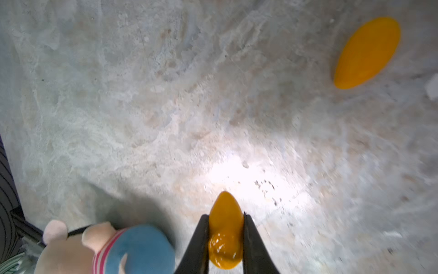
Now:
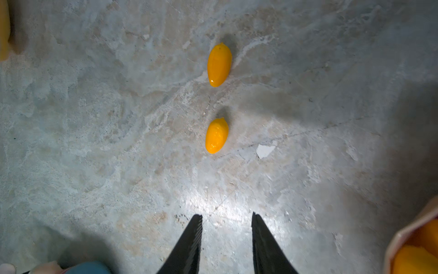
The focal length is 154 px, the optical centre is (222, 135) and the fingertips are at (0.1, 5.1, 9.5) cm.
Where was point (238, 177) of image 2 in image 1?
[375, 131]
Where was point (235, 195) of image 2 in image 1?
[361, 159]
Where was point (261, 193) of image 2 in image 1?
[413, 157]
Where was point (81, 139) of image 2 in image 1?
[123, 78]
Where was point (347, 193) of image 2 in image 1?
out of view
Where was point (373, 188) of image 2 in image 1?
out of view
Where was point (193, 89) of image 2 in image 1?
out of view
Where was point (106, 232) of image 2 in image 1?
[160, 195]
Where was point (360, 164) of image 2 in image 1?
out of view
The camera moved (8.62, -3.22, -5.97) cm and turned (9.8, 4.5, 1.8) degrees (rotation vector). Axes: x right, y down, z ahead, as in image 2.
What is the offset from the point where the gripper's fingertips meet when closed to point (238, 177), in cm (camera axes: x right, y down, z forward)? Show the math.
Match in image 1: (375, 131)
Lens distortion: small
Without the rotation = (375, 131) rotated by (-9.8, -4.5, -1.8) degrees = (354, 153)
Disparity in x = 354 - 238 = 116 px
Pixels from centre = 354 - 222 = 132 px
Depth = (focal length * move right - pixels from centre * move ahead) / disparity = (154 * 8.62 - 132 * (-5.97)) / 116 = (1327.48 - (-788.04)) / 116 = 2115.52 / 116 = 18.2 cm
Right of the camera ≈ 1.9 cm
Down from the camera ≈ 4.7 cm
From the fingertips = (right, down, depth) - fingertips = (1.9, 4.7, 18.2) - (0.1, 5.1, 9.5) = (1.8, -0.4, 8.7) cm
Between the fingers? no
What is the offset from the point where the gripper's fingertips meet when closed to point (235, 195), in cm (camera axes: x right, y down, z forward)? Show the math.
Match in image 1: (361, 159)
Lens distortion: small
Without the rotation = (361, 159) rotated by (-9.8, -4.5, -1.8) degrees = (346, 180)
Disparity in x = 346 - 235 = 111 px
Pixels from centre = 346 - 222 = 124 px
Depth = (focal length * move right - pixels from centre * move ahead) / disparity = (154 * 8.62 - 124 * (-5.97)) / 111 = (1327.48 - (-740.28)) / 111 = 2067.76 / 111 = 18.6 cm
Right of the camera ≈ 1.5 cm
Down from the camera ≈ 6.8 cm
From the fingertips = (right, down, depth) - fingertips = (1.5, 6.8, 18.6) - (0.1, 5.1, 9.5) = (1.4, 1.7, 9.1) cm
Between the fingers? no
